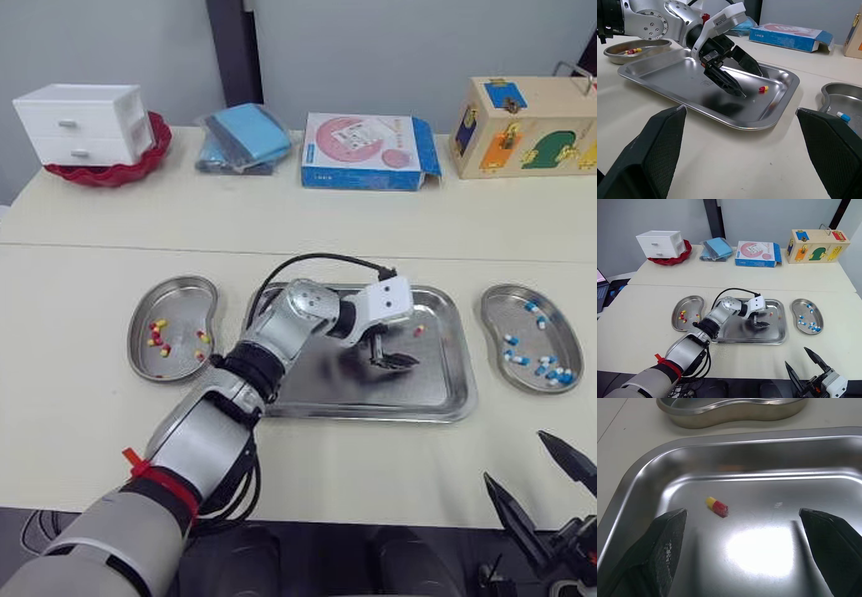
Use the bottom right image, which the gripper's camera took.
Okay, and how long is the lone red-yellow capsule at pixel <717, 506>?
1.9 cm.
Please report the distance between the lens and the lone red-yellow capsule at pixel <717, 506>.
12.0 cm.
